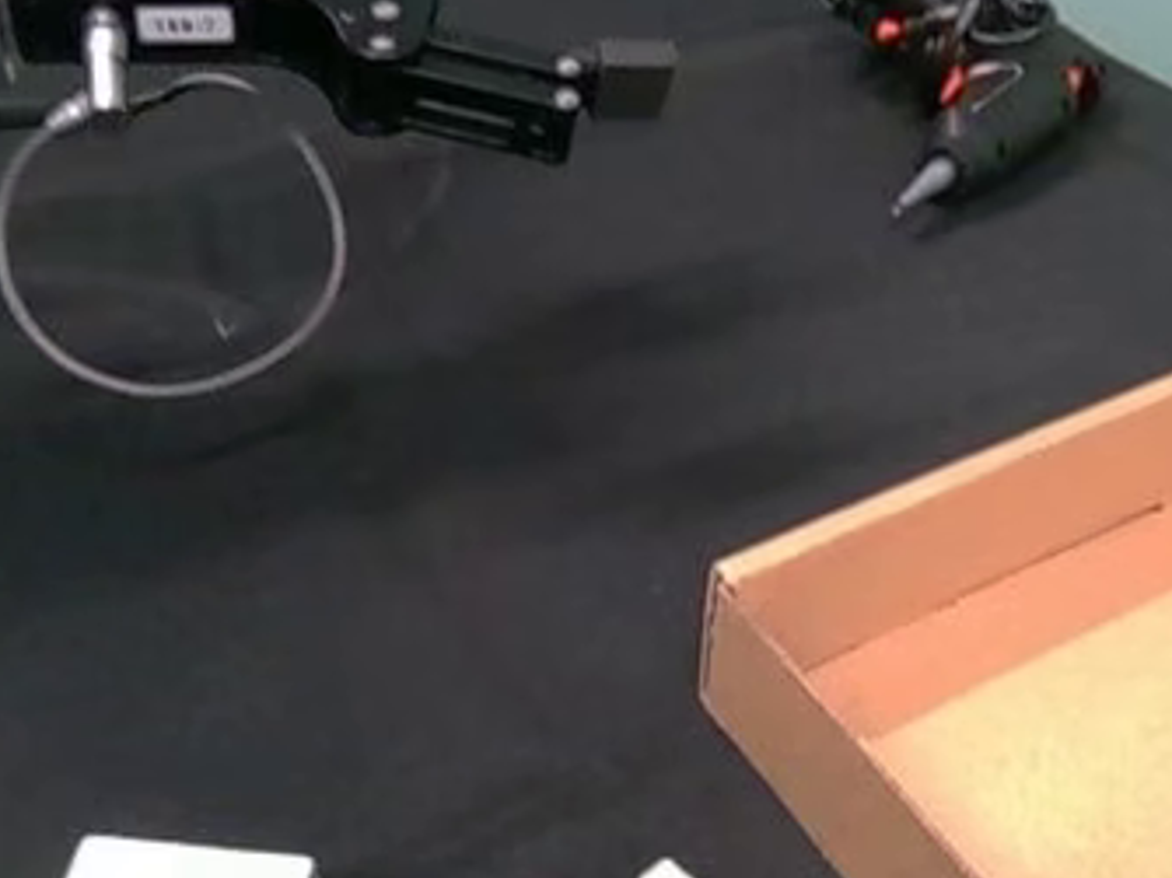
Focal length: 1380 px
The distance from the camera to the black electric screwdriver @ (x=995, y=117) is 0.439 meters.
